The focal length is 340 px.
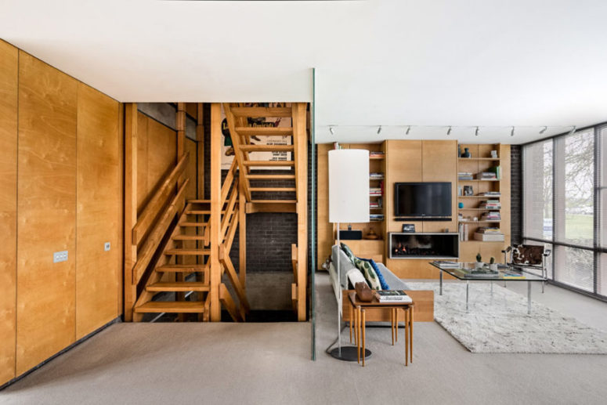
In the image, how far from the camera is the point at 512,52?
2986 mm

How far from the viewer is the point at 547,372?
9.74 ft

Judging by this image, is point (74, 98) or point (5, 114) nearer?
point (5, 114)

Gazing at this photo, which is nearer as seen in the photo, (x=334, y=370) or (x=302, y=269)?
(x=334, y=370)

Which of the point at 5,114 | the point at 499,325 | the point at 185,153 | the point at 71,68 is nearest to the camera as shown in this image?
the point at 5,114

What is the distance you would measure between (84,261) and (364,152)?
3.05 metres

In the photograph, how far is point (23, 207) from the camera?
2787mm

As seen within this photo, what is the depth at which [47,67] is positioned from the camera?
3072 mm

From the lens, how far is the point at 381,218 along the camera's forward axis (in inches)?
286

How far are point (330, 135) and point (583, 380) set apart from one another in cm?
498

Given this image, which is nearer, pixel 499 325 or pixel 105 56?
pixel 105 56

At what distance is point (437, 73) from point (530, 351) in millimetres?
2913

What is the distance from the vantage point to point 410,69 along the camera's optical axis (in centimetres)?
335

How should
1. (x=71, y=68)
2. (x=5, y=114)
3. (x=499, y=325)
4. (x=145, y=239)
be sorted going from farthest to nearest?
(x=145, y=239) → (x=499, y=325) → (x=71, y=68) → (x=5, y=114)

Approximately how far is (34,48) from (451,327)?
16.1 feet

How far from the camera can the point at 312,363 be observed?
3117 millimetres

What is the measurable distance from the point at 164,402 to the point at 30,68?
9.57 feet

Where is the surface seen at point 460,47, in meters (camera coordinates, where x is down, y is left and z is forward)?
(-1.30, -1.32, 2.87)

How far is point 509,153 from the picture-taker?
23.4 feet

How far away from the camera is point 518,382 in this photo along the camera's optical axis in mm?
2797

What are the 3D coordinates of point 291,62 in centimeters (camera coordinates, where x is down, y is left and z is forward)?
(-126, 11, 307)

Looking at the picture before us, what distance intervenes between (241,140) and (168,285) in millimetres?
2325

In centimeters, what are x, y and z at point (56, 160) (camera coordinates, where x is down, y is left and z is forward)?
(-38, 228, 314)
